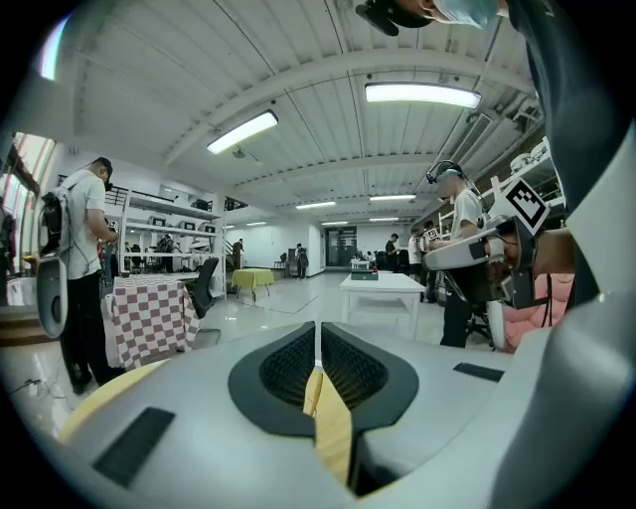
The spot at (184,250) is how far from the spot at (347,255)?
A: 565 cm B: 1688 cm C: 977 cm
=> A
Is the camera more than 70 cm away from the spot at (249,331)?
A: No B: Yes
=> B
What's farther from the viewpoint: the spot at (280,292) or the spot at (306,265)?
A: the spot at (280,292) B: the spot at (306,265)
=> B
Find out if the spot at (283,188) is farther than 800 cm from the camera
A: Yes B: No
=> B
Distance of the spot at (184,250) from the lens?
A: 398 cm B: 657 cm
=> A
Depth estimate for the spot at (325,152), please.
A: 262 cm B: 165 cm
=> A
